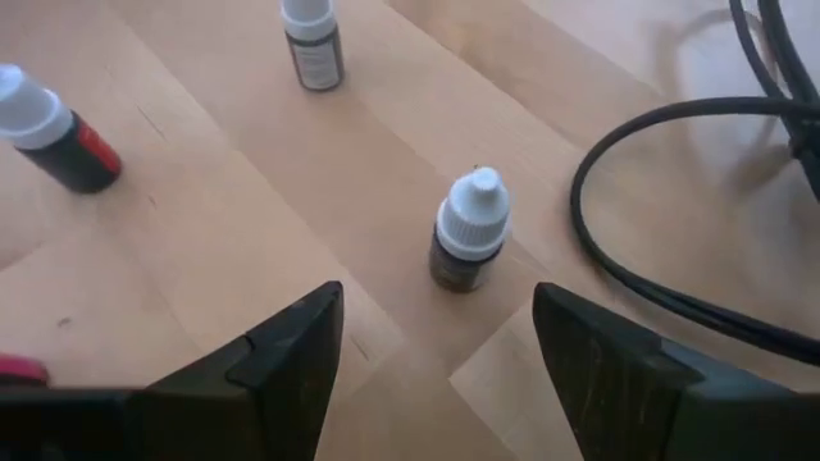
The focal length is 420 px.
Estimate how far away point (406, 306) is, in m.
0.126
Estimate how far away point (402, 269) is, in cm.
13.1
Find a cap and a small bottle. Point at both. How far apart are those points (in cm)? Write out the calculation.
Cap: at (317, 23), depth ≈ 13.9 cm
Small bottle: at (474, 210), depth ≈ 9.2 cm
Offset in the image plane ≈ 8.0 cm
Depth offset = 13.9 - 9.2 = 4.7 cm
Distance = √(offset in the image plane² + depth offset²) = √(8.0² + 4.7²) = 9.3 cm
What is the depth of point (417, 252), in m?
0.134
